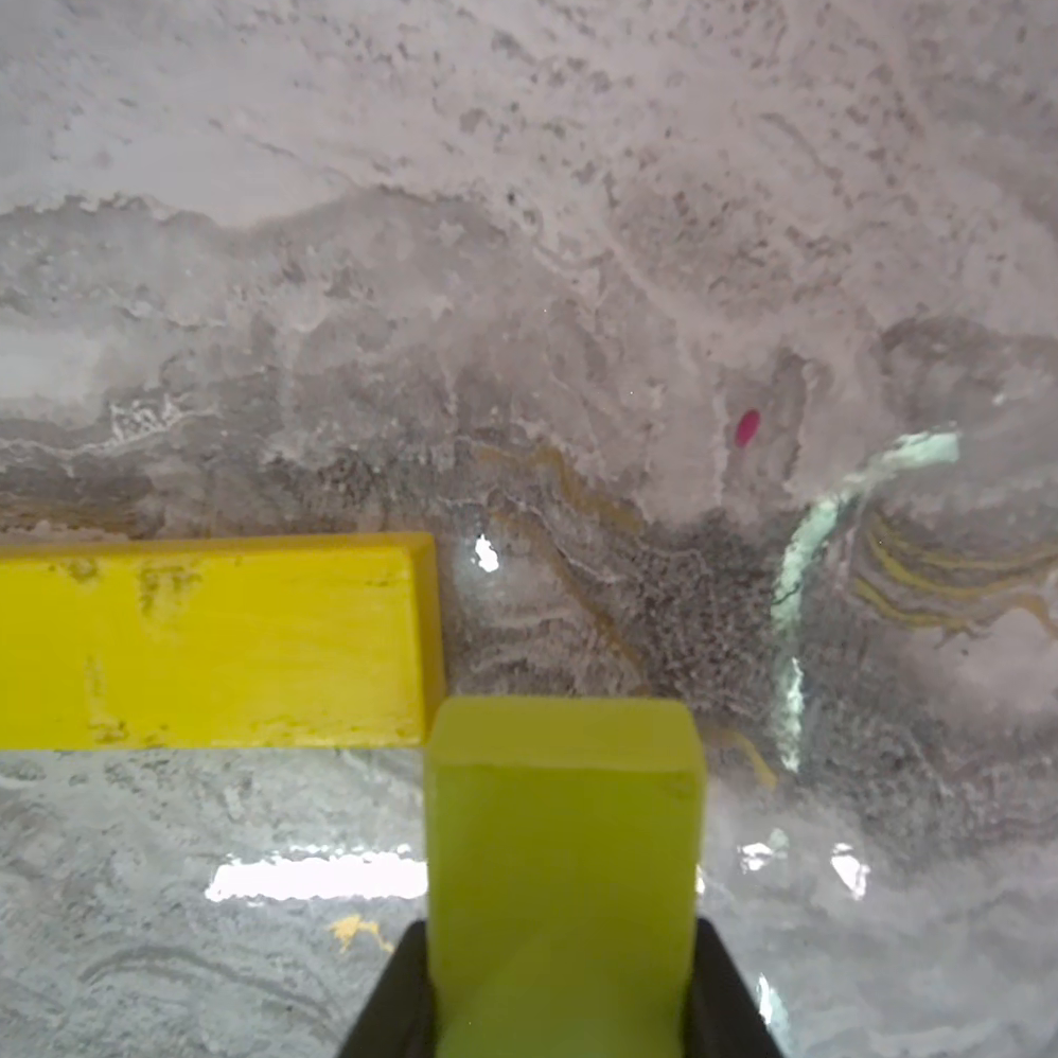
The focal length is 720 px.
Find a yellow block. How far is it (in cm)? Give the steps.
Position in the image: (235, 641)
Opposite edges: (144, 543), (148, 746)
Apparent size = sqrt((148 - 144)^2 + (746 - 543)^2) = 203 px
Real size: about 2.9 cm
Distance from the camera = focal length * real size / apparent size = 720 * 2.9 / 203 = 10.3 cm
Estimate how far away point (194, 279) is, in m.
0.11
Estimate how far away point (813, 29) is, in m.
0.10
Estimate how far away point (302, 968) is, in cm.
13.2
